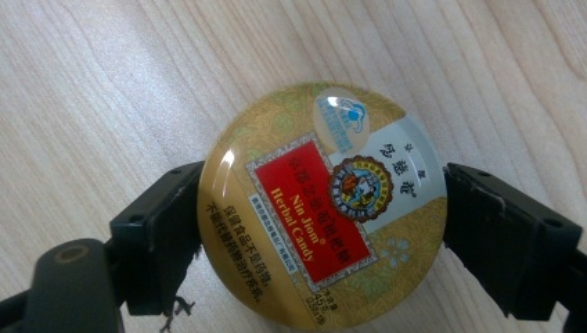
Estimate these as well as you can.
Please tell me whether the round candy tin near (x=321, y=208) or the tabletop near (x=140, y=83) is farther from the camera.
The tabletop

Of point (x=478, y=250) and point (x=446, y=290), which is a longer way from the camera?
Point (x=446, y=290)

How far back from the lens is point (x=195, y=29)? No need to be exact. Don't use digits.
Four inches

